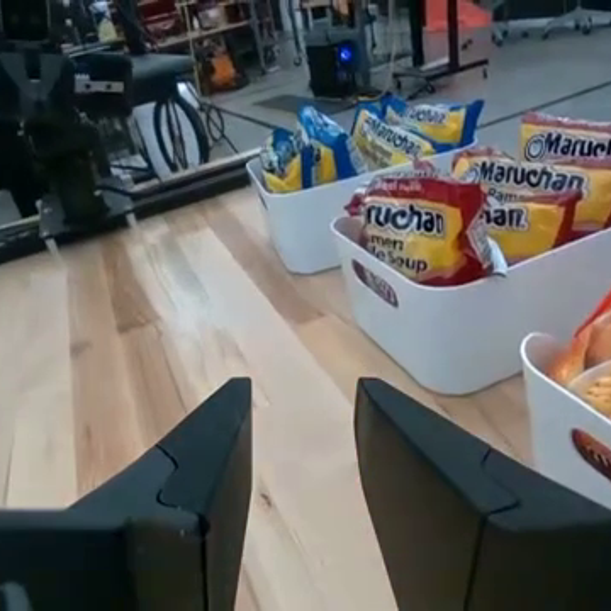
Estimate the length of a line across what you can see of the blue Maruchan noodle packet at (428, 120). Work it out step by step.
Real size ≈ 8.9 cm
Opposite edges: (386, 117), (476, 124)
Size in the image = √((476 - 386)² + (124 - 117)²) = 90 px
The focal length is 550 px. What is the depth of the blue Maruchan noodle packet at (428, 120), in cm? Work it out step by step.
Distance from the camera = focal length · real size / size in the image = 550 · 8.9 / 90 = 54.4 cm
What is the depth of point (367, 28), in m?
4.357
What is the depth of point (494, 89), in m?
3.739
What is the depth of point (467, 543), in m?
0.060
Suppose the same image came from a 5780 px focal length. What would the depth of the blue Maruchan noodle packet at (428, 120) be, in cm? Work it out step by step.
Distance from the camera = focal length · real size / size in the image = 5780 · 8.9 / 90 = 571.6 cm
